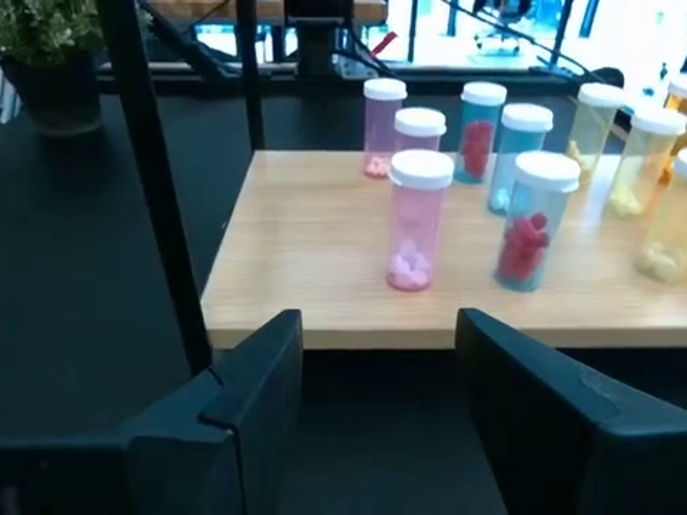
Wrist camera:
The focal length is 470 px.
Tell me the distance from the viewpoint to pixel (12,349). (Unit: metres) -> 0.245 meters.
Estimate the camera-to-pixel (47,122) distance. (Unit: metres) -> 0.481 meters.
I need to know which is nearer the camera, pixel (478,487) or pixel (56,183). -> Pixel (478,487).
